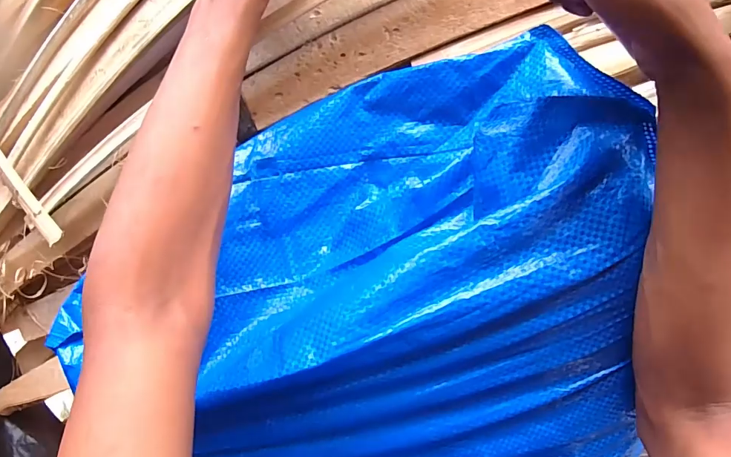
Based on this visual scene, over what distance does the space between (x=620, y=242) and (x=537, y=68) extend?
13.2 centimetres

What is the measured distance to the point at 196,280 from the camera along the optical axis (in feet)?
0.775

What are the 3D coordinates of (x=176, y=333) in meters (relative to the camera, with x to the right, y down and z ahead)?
(-0.097, 0.052, 0.214)

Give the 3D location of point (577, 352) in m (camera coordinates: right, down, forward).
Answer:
(0.138, 0.079, 0.266)

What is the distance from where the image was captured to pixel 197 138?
0.792 ft

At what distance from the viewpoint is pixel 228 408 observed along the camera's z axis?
306mm

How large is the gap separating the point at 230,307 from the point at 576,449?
0.962 feet

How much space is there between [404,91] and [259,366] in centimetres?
22.1

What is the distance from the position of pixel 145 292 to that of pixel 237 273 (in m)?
0.140

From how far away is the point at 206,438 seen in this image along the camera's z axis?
325 mm

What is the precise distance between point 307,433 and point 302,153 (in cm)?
21.3

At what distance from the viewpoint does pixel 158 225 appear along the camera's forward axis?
219 mm

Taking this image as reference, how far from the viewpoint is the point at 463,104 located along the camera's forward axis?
320 millimetres

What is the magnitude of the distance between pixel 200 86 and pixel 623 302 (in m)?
0.289

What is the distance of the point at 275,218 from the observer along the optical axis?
1.145ft

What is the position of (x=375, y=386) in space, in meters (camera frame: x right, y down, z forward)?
(0.006, 0.104, 0.288)

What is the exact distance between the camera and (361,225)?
334 mm

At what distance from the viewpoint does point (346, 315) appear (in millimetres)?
266
